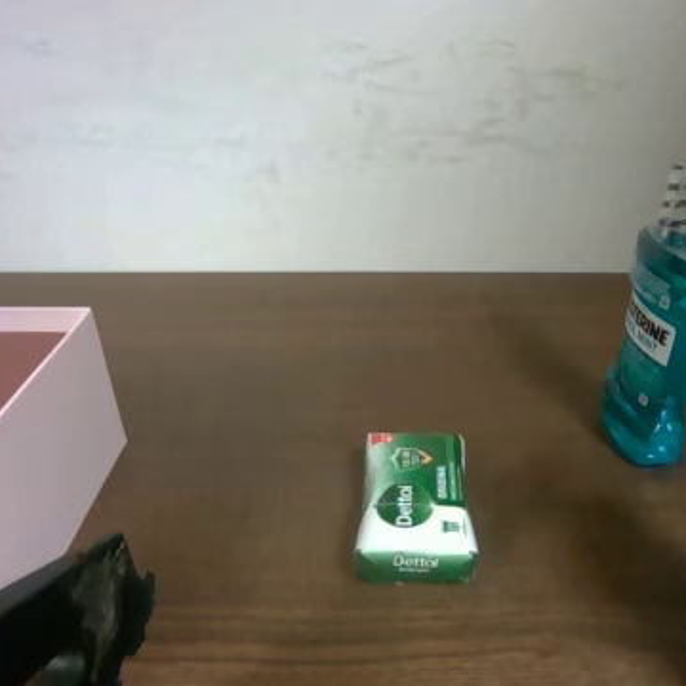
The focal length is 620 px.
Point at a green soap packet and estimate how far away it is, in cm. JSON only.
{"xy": [414, 545], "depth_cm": 28.5}
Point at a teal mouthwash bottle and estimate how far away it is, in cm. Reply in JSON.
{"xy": [681, 273], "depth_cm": 32.8}
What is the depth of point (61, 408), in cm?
29.4
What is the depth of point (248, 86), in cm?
53.5
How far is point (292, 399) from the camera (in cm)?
42.9
